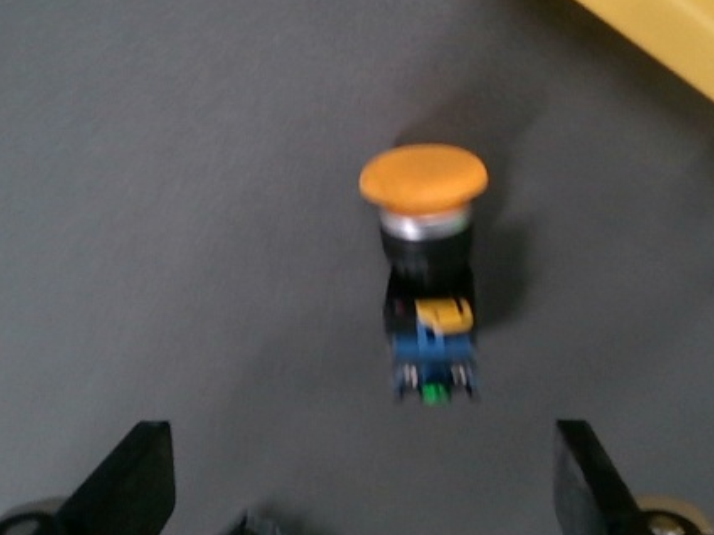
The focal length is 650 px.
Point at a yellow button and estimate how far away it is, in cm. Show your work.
Pixel: (416, 179)
Opposite edges: (361, 180), (487, 180)
Apparent span = 487 - 361 = 126 px
Actual span ≈ 3.7 cm
Depth = focal length · actual span / apparent span = 650 · 3.7 / 126 = 19.1 cm
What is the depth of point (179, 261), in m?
0.237
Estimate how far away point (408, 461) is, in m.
0.267
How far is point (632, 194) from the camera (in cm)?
21.6
